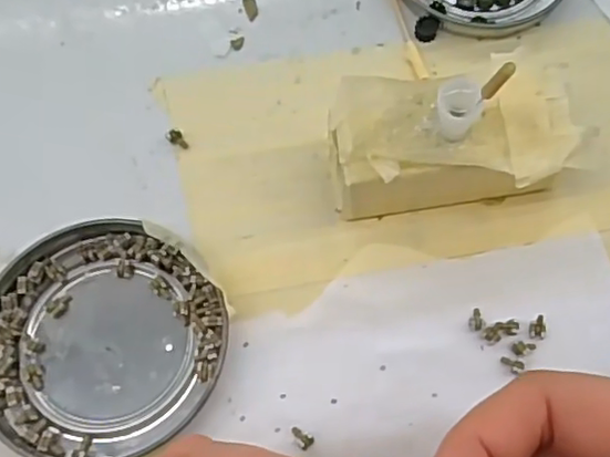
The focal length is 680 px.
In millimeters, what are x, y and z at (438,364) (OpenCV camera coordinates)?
(46, 46, 226)

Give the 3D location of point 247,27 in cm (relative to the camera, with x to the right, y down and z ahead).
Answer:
(-2.2, -8.0, 28.0)

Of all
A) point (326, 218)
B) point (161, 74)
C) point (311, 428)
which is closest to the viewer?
point (311, 428)

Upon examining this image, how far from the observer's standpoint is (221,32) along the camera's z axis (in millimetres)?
278

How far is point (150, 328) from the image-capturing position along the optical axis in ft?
0.782

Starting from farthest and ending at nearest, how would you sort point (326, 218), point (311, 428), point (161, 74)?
point (161, 74), point (326, 218), point (311, 428)

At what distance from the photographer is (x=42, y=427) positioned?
230 mm

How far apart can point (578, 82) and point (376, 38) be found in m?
0.082

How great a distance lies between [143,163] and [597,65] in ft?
0.588

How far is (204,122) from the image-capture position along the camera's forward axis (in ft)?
0.870

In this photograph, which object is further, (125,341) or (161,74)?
(161,74)

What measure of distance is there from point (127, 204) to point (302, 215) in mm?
63

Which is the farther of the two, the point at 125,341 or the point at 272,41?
the point at 272,41

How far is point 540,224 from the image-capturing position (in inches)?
9.41

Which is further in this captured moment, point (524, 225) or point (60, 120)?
point (60, 120)

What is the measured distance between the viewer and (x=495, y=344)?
22.5 cm

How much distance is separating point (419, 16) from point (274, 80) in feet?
0.207

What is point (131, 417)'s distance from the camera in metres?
0.228

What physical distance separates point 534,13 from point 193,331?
181mm

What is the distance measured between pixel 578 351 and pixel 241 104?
15.4cm

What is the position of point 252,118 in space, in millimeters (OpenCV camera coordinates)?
(-19, -41, 265)

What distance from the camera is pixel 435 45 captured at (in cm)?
27.0

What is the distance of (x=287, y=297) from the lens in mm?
238
